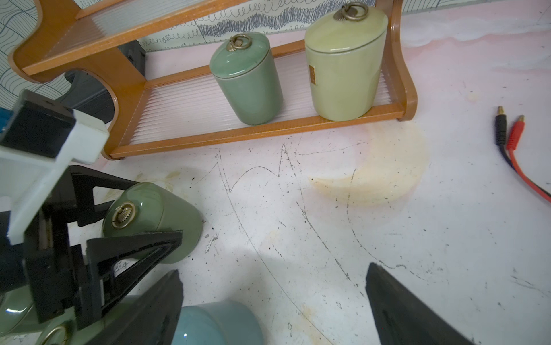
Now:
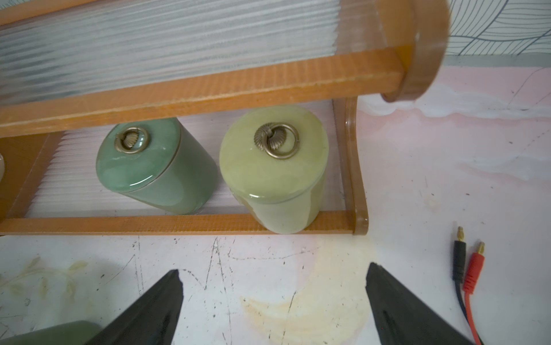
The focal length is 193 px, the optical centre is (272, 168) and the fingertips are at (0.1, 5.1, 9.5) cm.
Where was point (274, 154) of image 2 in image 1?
[351, 17]
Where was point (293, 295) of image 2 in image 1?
[354, 171]
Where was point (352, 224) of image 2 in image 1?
[403, 108]
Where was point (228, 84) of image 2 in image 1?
out of view
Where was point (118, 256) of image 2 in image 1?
[204, 165]
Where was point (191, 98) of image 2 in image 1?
out of view
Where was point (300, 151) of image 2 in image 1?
[368, 17]
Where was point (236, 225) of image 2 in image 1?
[303, 123]
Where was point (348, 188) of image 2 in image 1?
[396, 83]
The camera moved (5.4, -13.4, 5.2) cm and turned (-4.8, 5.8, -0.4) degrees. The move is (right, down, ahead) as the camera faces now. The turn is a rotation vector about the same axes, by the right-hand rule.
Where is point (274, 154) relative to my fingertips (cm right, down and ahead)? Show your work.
Match in image 1: (351, 17)
Lens distortion: small, but non-square pixels can throw off triangulation
Estimated depth ~ 12.1 cm
Right of the camera = (x - centre x) * depth / focal length = (274 - 272) * 12.1 / 193 = 0.1 cm
Down from the camera = (y - centre y) * depth / focal length = (154 - 168) * 12.1 / 193 = -0.9 cm
Offset = (right, down, depth) - fingertips = (0.1, -0.9, 12.1) - (0.1, 5.1, 9.5) = (0.0, -6.0, 2.6) cm
Between the fingers? no
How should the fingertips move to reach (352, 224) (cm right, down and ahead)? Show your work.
Match in image 1: (403, 108)
Lens distortion: small, but non-square pixels can throw off triangulation
Estimated depth ~ 18.4 cm
Right of the camera ~ 7.6 cm
Down from the camera ~ 5.0 cm
Offset = (right, down, depth) - fingertips = (7.6, 5.0, 18.4) - (0.1, 5.1, 9.5) = (7.5, -0.1, 8.9) cm
Between the fingers? no
